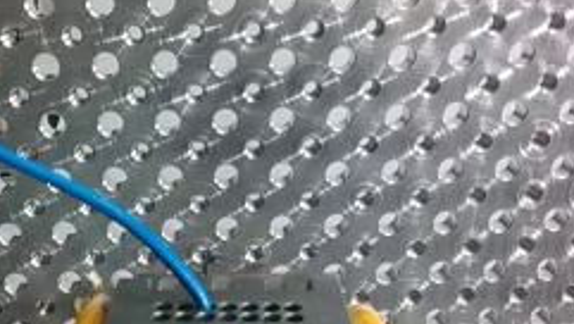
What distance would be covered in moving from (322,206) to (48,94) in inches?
4.11

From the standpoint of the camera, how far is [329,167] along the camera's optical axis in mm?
260

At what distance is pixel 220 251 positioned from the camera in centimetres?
26.4

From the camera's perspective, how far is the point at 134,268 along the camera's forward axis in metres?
0.262

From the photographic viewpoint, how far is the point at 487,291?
0.918 ft

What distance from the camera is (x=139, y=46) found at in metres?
0.241

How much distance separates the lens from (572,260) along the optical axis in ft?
0.918

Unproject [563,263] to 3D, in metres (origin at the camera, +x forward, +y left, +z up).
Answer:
(0.280, -0.103, -0.039)

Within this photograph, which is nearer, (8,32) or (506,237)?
(8,32)

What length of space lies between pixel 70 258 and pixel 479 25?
0.165m

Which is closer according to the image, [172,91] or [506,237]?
[172,91]

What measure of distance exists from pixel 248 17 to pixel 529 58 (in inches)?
3.80

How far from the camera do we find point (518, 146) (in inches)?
10.42

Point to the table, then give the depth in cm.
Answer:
(498, 91), 25.8 cm

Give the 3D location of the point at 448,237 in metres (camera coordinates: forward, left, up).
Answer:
(0.272, -0.060, -0.028)

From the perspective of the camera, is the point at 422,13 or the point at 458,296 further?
the point at 458,296

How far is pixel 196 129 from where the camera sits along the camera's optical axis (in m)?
0.250

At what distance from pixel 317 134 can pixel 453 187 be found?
0.176 ft
